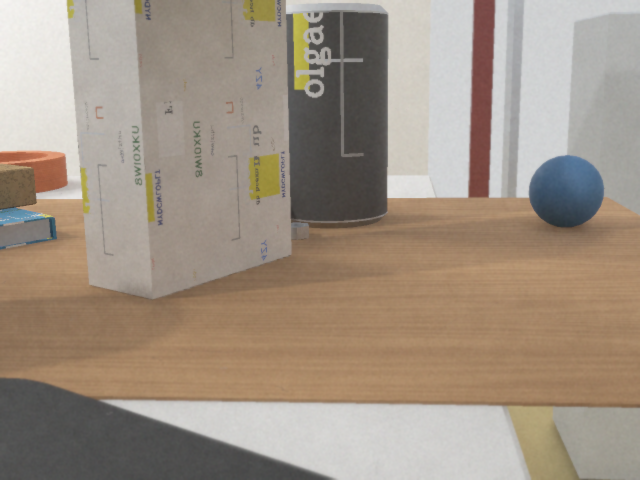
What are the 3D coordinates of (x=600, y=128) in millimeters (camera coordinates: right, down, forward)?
(554, -220, 1546)

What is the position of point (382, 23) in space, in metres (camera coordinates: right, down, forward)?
(0.034, -0.119, 0.429)

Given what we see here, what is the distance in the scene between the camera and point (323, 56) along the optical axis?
417 millimetres

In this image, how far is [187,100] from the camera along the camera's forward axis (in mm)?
310

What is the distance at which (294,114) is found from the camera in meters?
0.430

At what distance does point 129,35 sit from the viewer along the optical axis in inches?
11.34

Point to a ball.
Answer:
(566, 191)

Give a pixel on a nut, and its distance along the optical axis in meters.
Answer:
[299, 231], 0.412 meters

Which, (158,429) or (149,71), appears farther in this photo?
(149,71)

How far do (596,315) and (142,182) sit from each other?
0.175 meters

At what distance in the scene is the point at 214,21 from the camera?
1.042 feet

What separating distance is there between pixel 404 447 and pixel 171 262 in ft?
0.503

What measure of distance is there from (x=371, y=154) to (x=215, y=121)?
13.3 centimetres

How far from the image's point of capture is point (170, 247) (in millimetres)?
312

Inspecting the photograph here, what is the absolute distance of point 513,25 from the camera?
8.317ft

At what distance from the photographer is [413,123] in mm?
922

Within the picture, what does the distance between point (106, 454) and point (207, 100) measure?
0.602 feet

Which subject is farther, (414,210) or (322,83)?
(414,210)

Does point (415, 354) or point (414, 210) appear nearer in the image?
point (415, 354)
